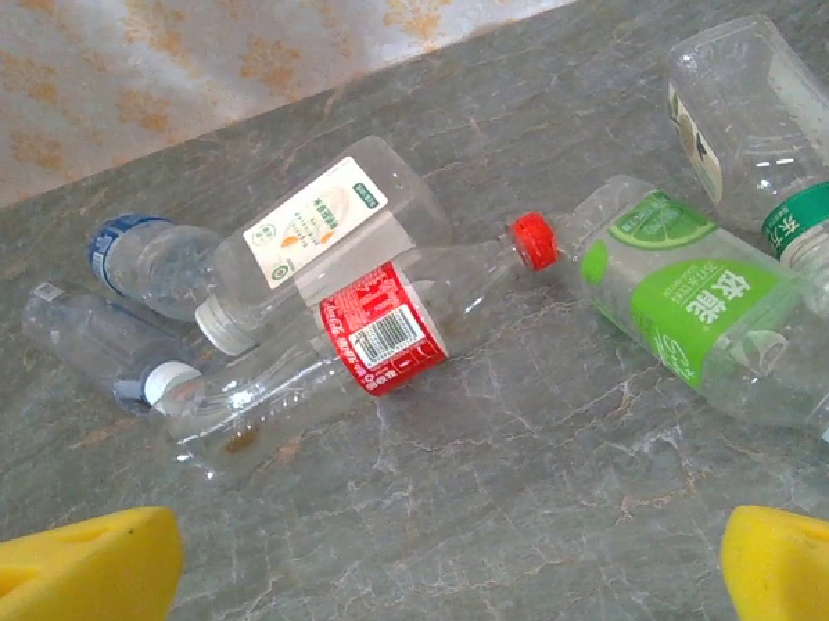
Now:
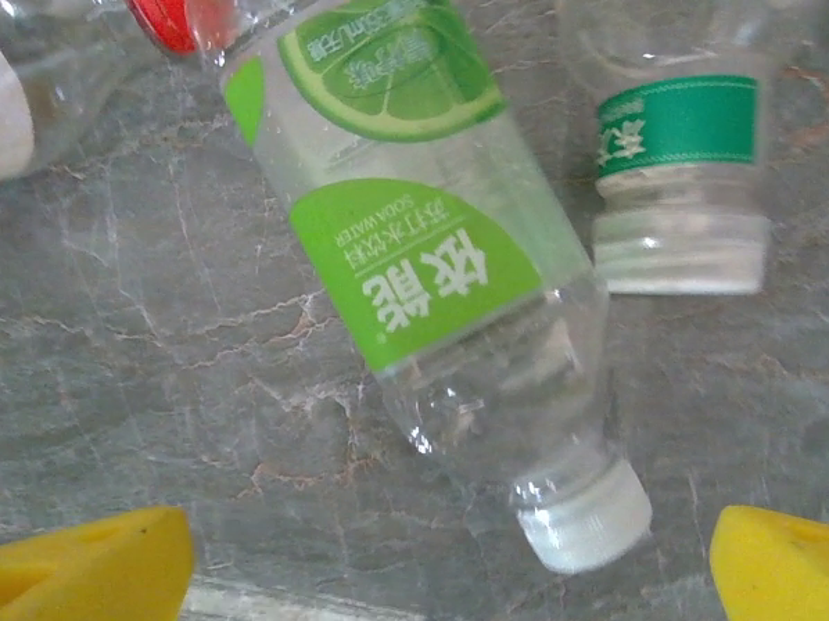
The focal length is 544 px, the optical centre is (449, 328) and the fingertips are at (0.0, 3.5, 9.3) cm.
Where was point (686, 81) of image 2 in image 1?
[804, 191]
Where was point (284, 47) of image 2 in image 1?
[611, 231]
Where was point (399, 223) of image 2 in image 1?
[694, 276]
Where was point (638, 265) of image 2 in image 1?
[825, 275]
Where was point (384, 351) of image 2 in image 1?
[710, 334]
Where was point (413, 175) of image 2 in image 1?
[692, 256]
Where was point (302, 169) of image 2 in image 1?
[633, 279]
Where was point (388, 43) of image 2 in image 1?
[657, 215]
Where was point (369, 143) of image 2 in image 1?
[665, 252]
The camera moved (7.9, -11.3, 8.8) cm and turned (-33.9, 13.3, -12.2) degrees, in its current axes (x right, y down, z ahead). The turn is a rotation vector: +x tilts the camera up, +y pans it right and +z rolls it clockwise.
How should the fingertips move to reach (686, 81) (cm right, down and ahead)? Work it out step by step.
In image 1: (804, 191)
Lens distortion: small
With the camera's turn undone = (804, 191) rotated by (33.9, -13.3, 12.2) degrees = (789, -112)
Parallax in y = -112 - 81 = -193 px
Pixels from centre = -112 - 328 = -440 px
Depth = (focal length * move down - pixels from centre * move ahead) / parallax = (544 * (-11.3) - (-440) * 8.8) / (-193) = (-6147.2 - (-3872)) / (-193) = -2275.2 / (-193) = 11.8 cm
Right of the camera = (x - centre x) * depth / focal length = (686 - 449) * 11.8 / 544 = 5.1 cm
Down from the camera = (y - centre y) * depth / focal length = (81 - 328) * 11.8 / 544 = -5.4 cm
From the fingertips = (right, down, depth) - fingertips = (5.1, -5.4, 11.8) - (0.0, 3.5, 9.3) = (5.1, -8.9, 2.5) cm
Between the fingers? no
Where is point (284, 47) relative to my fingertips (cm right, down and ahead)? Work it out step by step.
In image 1: (611, 231)
Lens distortion: small
With the camera's turn undone = (611, 231) rotated by (33.9, -13.3, 12.2) degrees = (570, -136)
Parallax in x = 570 - 284 = 286 px
Pixels from centre = 570 - 449 = 121 px
Depth = (focal length * move right - pixels from centre * move ahead) / parallax = (544 * 7.9 - 121 * 8.8) / 286 = (4297.6 - 1064.8) / 286 = 3232.8 / 286 = 11.3 cm
Right of the camera = (x - centre x) * depth / focal length = (284 - 449) * 11.3 / 544 = -3.4 cm
Down from the camera = (y - centre y) * depth / focal length = (47 - 328) * 11.3 / 544 = -5.8 cm
From the fingertips = (right, down, depth) - fingertips = (-3.4, -5.8, 11.3) - (0.0, 3.5, 9.3) = (-3.4, -9.3, 2.0) cm
Between the fingers? no
